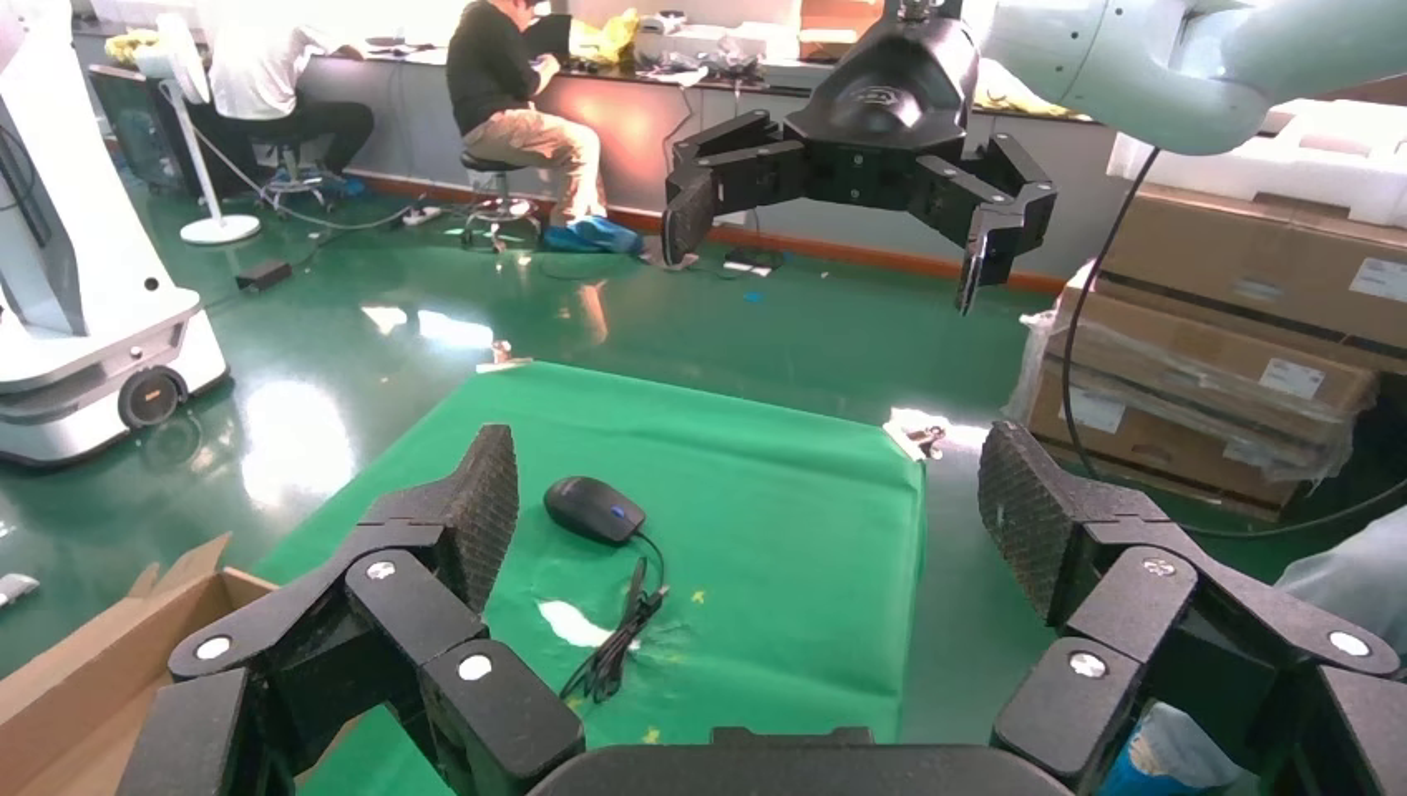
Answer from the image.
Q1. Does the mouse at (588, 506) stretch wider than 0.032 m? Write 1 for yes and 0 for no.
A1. 1

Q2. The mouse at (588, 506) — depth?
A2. 70.1 cm

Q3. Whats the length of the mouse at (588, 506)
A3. 9.7 cm

